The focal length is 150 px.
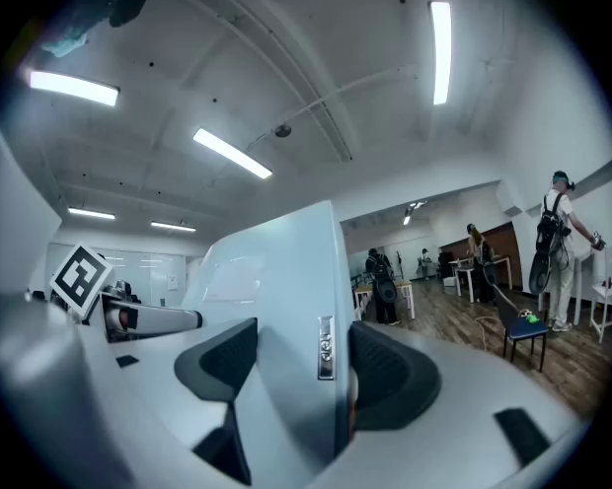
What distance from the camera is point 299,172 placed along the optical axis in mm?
3381

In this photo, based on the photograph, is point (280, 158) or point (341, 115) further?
point (280, 158)

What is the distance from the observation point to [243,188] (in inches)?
143.15

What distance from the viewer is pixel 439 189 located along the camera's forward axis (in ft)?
6.683

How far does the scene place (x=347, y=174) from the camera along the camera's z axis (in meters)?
2.914

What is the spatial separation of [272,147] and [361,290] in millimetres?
3542

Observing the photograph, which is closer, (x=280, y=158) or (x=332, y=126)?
(x=332, y=126)

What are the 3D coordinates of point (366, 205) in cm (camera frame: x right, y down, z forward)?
(116.1, -75.0, 269.2)

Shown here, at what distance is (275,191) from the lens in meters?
3.790

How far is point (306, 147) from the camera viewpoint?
266.2cm

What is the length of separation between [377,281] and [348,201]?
1659 mm

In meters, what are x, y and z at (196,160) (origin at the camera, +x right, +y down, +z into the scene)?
(-2.170, -1.695, 2.350)

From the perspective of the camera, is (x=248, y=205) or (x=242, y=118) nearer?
(x=242, y=118)

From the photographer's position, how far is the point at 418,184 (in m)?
2.240

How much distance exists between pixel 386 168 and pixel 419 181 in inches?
26.66

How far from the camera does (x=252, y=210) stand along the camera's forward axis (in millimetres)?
4174

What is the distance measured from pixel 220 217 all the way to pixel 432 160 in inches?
235.71

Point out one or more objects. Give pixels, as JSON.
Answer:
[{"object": "blue chair", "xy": [527, 332]}]
